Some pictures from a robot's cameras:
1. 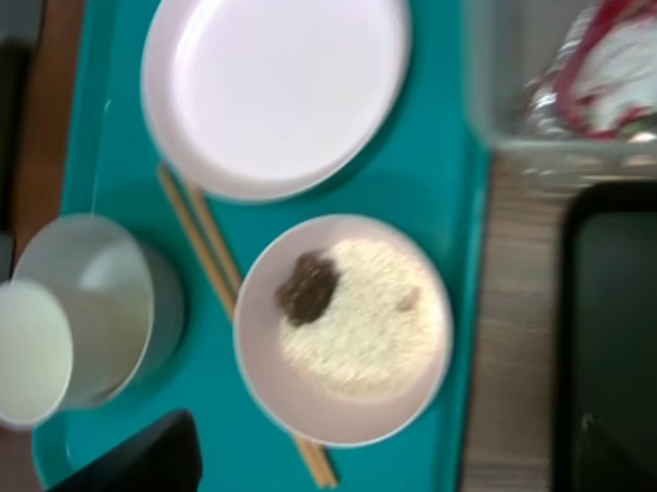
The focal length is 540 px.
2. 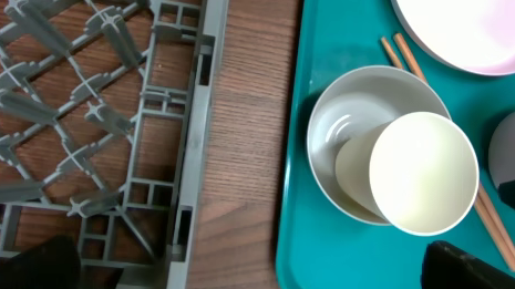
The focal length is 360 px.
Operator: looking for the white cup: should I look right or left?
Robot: right
